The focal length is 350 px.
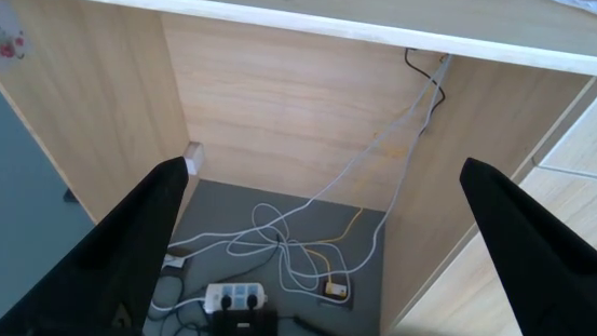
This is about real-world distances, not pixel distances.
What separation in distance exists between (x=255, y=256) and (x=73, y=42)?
31.94 inches

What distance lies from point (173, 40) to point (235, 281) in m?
0.743

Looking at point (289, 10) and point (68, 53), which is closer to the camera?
point (289, 10)

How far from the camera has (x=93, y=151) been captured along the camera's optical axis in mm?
743

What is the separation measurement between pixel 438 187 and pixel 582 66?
498 millimetres

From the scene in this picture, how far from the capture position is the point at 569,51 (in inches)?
13.07

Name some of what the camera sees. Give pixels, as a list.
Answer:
- cables (280,236)

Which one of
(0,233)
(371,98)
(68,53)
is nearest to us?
(68,53)

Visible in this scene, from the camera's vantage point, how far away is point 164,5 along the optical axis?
36.2cm

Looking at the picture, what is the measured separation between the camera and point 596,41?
350 mm

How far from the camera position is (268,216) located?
1.303 meters

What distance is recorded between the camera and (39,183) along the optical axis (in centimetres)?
132.6

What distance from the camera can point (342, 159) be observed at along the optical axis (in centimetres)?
118.4

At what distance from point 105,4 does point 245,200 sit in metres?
0.784

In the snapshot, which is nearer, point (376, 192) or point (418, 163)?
point (418, 163)

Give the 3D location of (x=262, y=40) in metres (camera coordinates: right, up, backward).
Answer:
(-0.088, 0.320, -0.923)

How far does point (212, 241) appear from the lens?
1.239 meters

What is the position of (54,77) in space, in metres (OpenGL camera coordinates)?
(-0.406, 0.151, -0.611)
